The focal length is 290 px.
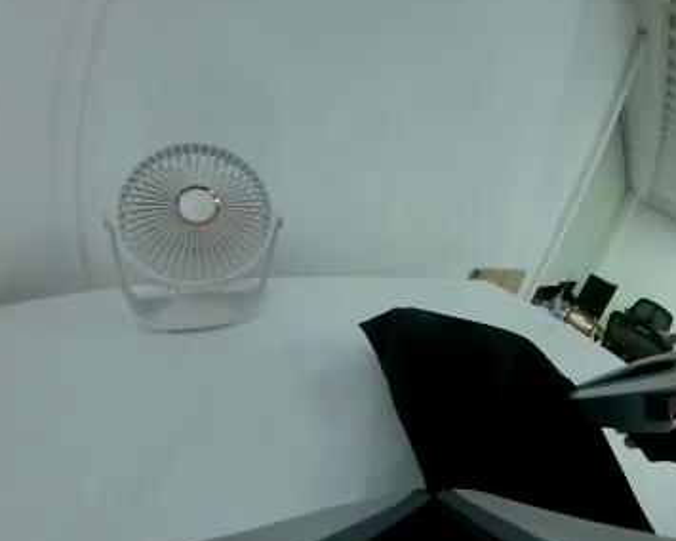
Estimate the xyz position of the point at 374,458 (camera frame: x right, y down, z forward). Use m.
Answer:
(0.020, 0.139, 0.186)

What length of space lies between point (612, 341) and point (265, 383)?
93.31 inches

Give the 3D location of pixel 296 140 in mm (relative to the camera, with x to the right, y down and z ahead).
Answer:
(-73, -211, 488)

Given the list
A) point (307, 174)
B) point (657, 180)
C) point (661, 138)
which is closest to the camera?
point (307, 174)

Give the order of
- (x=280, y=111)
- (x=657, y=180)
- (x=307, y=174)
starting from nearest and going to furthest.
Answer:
1. (x=280, y=111)
2. (x=307, y=174)
3. (x=657, y=180)

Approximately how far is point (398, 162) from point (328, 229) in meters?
0.210

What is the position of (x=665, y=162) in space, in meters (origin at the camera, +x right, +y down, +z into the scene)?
(3.689, -1.694, 2.097)

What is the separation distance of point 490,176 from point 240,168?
0.773 metres

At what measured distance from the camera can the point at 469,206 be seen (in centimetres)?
82.6

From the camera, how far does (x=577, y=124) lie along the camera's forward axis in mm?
1025

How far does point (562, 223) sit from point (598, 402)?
5.603 feet

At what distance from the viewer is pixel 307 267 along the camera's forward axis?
0.596 m

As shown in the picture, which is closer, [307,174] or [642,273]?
[307,174]

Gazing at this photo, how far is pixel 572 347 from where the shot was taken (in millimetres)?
424

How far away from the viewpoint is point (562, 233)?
1394 millimetres

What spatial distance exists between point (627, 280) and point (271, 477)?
4941 millimetres

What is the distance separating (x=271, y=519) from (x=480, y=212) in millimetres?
955

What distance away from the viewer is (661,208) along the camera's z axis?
2620mm

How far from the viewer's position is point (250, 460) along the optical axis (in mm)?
177

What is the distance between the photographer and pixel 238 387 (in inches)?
9.58

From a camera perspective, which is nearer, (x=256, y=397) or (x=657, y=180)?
(x=256, y=397)

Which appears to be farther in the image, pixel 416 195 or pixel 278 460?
pixel 416 195

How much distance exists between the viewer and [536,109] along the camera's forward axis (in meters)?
0.811
